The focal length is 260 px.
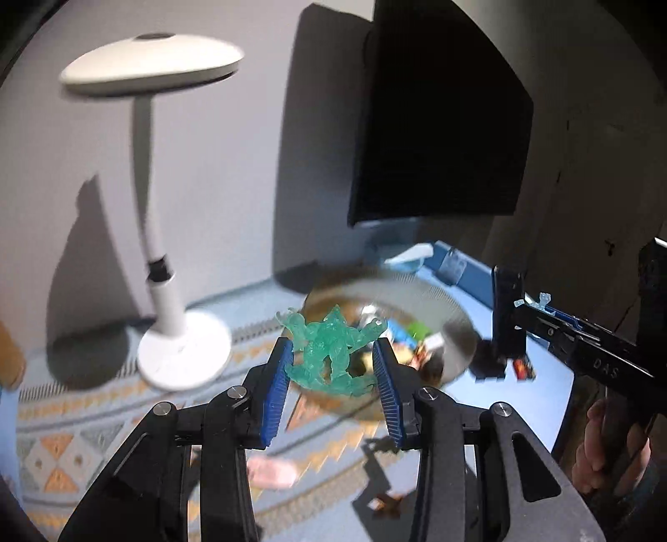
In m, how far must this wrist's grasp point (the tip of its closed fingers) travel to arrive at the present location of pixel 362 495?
0.216

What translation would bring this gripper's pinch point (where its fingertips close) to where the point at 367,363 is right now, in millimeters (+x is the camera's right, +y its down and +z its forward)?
(48, 74, 185)

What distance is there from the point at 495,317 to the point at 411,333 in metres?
0.149

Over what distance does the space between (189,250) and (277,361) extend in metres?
0.351

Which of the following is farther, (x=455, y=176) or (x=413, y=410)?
(x=455, y=176)

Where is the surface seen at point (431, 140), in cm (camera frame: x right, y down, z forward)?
(18.8, -25.7, 40.1)

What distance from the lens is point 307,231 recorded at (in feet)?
1.613

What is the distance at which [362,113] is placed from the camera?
1.045 feet

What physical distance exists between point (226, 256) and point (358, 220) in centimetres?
23.1

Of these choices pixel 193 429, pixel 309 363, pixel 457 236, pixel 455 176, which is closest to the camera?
pixel 193 429

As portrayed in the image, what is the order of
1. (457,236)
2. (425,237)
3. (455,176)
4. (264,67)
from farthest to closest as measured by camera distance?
(457,236) > (425,237) > (455,176) > (264,67)

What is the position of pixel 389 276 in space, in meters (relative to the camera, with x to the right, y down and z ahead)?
(0.112, -0.004, 0.480)

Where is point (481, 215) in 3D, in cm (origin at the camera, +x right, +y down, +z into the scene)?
(46.4, -19.4, 67.4)

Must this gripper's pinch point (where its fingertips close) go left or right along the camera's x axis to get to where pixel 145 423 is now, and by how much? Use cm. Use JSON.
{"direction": "left", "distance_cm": 5.7}

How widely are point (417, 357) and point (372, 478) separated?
188 mm

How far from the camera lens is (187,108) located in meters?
0.255

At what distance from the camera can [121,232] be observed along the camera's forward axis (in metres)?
0.282

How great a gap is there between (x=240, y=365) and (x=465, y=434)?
0.338 meters

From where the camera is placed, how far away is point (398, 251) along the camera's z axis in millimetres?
581

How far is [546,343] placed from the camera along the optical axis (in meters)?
0.423

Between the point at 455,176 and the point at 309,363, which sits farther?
the point at 455,176

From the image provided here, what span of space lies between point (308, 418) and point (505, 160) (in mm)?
879

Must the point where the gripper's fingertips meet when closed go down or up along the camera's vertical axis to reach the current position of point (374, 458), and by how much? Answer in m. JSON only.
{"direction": "down", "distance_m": 0.178}

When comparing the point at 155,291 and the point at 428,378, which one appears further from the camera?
the point at 428,378

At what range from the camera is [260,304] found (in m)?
0.457

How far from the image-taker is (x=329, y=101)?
36.9 cm

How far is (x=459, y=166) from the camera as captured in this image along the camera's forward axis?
48.9cm
